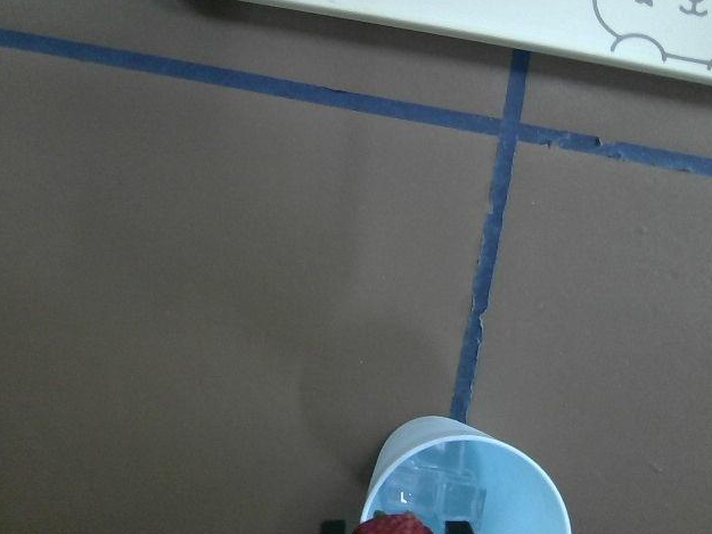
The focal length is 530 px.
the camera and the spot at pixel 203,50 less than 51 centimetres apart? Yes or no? yes
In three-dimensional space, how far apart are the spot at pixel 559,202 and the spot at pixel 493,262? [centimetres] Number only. 4.8
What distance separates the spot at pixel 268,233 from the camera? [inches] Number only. 10.9
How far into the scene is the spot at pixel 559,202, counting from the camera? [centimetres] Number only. 28.1
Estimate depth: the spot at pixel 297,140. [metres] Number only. 0.281
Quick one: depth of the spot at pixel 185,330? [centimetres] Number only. 27.4
